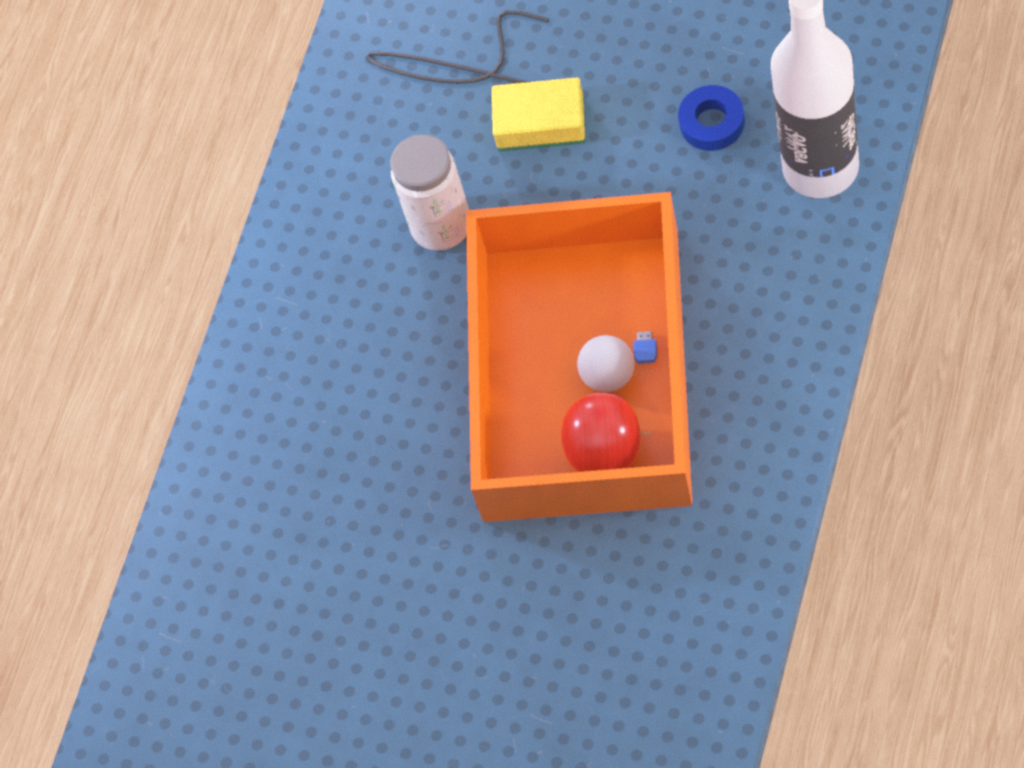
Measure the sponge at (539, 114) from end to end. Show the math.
Real size: about 9.2 cm
Opposite edges: (493, 119), (583, 110)
Size in the image = sqrt((583 - 493)^2 + (119 - 110)^2) = 90 px
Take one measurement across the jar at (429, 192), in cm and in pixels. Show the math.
Real size: about 6.2 cm
Opposite edges: (400, 202), (460, 182)
Size in the image = sqrt((460 - 400)^2 + (202 - 182)^2) = 63 px
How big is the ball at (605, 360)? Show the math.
Real size: about 5.3 cm
Opposite edges: (605, 336), (605, 391)
Size in the image = 391 - 336 = 55 px
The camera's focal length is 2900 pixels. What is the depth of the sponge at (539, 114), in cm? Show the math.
Depth = focal length * real size / size in the image = 2900 * 9.2 / 90 = 296.4 cm
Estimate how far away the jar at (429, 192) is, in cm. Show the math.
Depth = focal length * real size / size in the image = 2900 * 6.2 / 63 = 285.4 cm
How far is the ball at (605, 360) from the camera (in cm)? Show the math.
Depth = focal length * real size / size in the image = 2900 * 5.3 / 55 = 279.5 cm
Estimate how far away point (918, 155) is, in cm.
396.6
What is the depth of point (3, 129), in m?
4.198
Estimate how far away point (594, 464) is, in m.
2.713
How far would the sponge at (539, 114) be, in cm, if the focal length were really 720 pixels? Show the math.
Depth = focal length * real size / size in the image = 720 * 9.2 / 90 = 73.6 cm
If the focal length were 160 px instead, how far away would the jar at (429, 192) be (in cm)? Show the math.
Depth = focal length * real size / size in the image = 160 * 6.2 / 63 = 15.7 cm
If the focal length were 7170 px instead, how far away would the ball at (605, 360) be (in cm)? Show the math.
Depth = focal length * real size / size in the image = 7170 * 5.3 / 55 = 690.9 cm
